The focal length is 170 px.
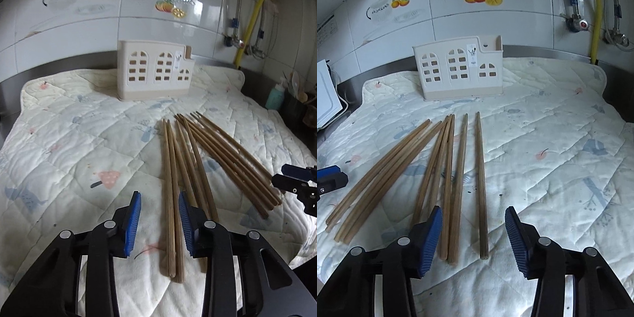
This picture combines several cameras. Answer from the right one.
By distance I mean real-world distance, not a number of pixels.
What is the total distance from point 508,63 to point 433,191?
1.230ft

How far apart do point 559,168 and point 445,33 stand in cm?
45.0

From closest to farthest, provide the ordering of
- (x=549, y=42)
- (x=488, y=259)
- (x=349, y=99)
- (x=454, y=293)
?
(x=454, y=293), (x=488, y=259), (x=549, y=42), (x=349, y=99)

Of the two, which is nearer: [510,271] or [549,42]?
[510,271]

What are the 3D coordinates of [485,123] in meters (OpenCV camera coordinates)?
(0.016, -0.057, 0.266)

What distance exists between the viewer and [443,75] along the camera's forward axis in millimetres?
330

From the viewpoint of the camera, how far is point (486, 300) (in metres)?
0.09

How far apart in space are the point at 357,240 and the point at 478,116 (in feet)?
0.83

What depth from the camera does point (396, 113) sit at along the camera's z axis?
346 mm

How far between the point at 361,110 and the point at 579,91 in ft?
2.14

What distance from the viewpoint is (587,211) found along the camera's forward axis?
132 millimetres

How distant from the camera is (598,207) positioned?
0.13 m

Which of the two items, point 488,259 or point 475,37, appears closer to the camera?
point 488,259

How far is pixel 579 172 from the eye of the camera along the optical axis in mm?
170

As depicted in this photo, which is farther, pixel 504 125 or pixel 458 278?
pixel 504 125

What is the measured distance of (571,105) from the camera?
310 mm

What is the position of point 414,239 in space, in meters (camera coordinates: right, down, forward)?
(-0.032, 0.042, 0.074)

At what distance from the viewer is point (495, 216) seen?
0.473 feet

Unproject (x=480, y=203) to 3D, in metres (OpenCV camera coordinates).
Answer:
(0.005, 0.042, 0.150)

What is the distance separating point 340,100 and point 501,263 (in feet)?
2.55

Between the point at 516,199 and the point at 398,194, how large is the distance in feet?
0.43

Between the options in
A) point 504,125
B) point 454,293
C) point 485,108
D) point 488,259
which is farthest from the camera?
point 485,108

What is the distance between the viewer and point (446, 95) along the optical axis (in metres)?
0.36
